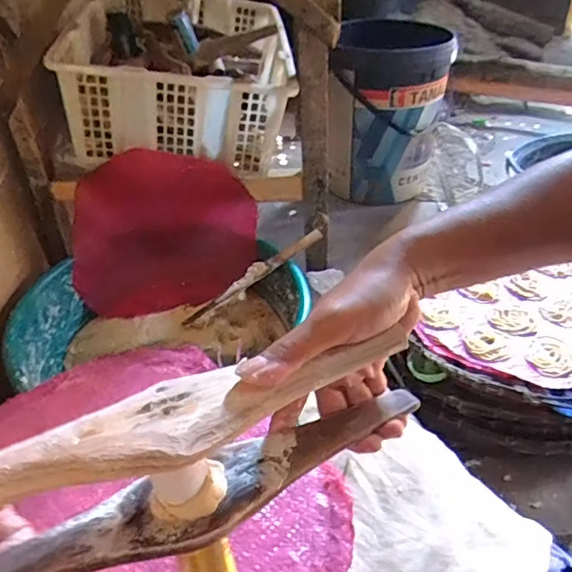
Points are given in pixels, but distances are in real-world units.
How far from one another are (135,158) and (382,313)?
651 mm

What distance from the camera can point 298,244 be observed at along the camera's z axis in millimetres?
882

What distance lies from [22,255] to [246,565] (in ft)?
2.263

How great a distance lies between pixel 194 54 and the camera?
1044 millimetres

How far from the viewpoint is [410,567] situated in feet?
1.561

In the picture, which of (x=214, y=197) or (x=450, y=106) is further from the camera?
(x=450, y=106)

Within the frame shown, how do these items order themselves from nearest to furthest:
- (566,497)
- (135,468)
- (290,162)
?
(135,468)
(566,497)
(290,162)

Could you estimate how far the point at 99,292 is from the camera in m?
0.920

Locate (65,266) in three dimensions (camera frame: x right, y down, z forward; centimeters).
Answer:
(-37.6, -3.3, 89.3)

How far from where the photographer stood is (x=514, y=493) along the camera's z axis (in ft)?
2.360

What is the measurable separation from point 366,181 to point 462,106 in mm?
818

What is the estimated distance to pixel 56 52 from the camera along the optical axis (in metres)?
0.763

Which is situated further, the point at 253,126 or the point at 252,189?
the point at 252,189

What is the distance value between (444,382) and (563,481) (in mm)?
215

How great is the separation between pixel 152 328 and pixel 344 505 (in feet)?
1.716

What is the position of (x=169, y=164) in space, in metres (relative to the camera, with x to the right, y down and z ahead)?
(-0.190, -0.198, 0.856)

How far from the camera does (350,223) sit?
1467mm

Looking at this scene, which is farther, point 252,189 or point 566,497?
point 252,189

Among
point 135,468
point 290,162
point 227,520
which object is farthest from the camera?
point 290,162

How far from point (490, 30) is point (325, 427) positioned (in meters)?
2.643

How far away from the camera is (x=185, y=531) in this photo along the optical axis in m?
0.288

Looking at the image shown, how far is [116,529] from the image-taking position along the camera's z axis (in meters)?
0.294

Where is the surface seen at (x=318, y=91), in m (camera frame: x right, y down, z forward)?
(0.051, -0.308, 0.828)
